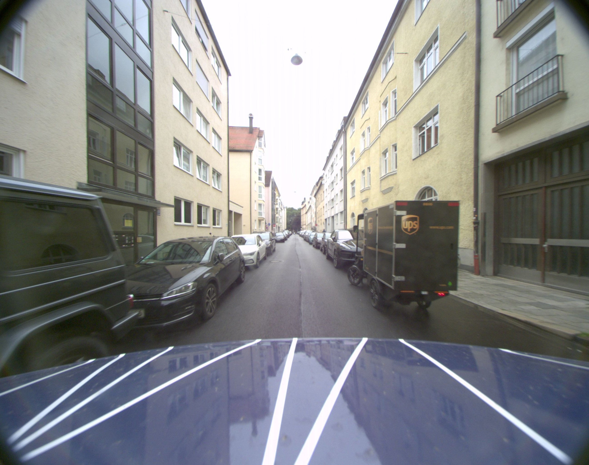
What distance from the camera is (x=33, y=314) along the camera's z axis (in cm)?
143

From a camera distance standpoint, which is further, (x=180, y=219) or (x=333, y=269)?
(x=180, y=219)

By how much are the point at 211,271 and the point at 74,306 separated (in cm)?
243

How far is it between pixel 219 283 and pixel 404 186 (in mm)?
10840

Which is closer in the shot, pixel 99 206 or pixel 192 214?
pixel 99 206

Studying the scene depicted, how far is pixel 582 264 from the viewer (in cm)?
455

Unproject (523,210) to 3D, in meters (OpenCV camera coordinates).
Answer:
(6.31, -0.69, 5.73)

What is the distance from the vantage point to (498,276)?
6.42 meters

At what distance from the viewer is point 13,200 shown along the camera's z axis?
165 inches

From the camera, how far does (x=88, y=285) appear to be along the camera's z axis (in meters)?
1.86

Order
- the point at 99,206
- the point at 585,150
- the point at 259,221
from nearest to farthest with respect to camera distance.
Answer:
the point at 585,150
the point at 99,206
the point at 259,221

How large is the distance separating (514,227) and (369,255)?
5.28 meters

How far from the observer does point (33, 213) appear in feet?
5.07

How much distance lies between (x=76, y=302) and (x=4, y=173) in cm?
500

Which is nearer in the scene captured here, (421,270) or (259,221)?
(421,270)

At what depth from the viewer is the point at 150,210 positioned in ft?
26.3

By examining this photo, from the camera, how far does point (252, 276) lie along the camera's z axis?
26.0 ft

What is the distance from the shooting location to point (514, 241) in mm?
5973

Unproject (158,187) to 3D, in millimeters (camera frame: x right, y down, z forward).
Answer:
(-5669, -1934, 8525)

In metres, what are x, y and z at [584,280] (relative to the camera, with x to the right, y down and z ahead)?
(6.39, 1.00, 4.57)

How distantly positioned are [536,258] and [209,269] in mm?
8070

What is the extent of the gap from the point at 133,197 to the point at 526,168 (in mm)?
12175

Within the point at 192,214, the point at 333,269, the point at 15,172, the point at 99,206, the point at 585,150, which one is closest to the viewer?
the point at 15,172
